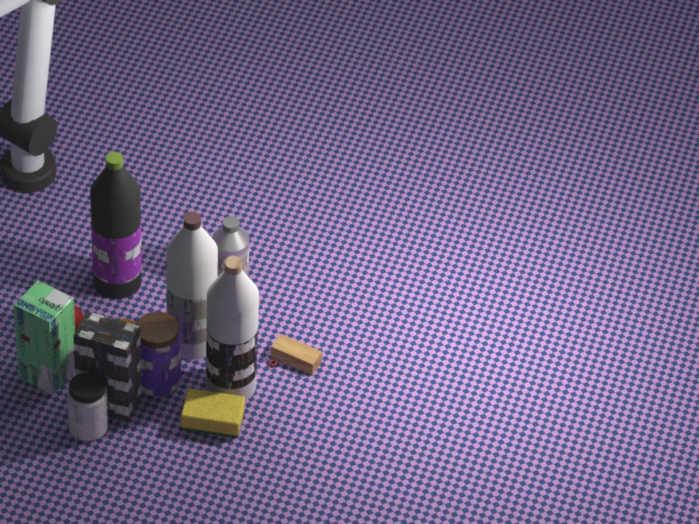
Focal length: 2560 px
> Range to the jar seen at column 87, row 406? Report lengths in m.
approximately 4.31 m
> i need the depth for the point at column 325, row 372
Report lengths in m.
approximately 4.52 m
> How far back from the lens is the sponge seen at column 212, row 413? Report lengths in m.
approximately 4.39 m
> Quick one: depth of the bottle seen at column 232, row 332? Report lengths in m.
approximately 4.32 m
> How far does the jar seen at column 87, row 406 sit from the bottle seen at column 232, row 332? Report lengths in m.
approximately 0.27 m
